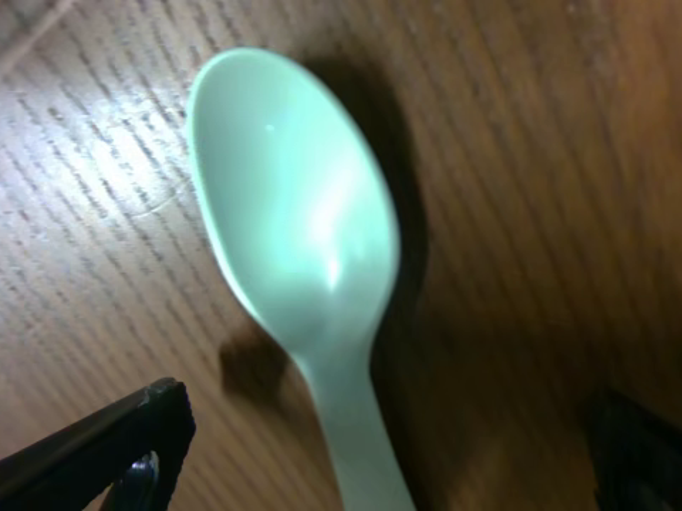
does the gripper's pointing line pass within 2 cm of the pale green spoon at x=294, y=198
A: No B: Yes
Answer: A
To point the jaws dead-on at the white utensil handle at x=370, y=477, how much should they move horizontally and vertically in the gripper's own frame?
A: left: 0 cm, then down: 2 cm B: left: 0 cm, then up: 2 cm
Answer: A
Tell me the distance from the camera to the white utensil handle.
A: 11 cm B: 21 cm
Answer: A
Estimate the camera's range to the pale green spoon.
A: 8 cm B: 15 cm
Answer: A
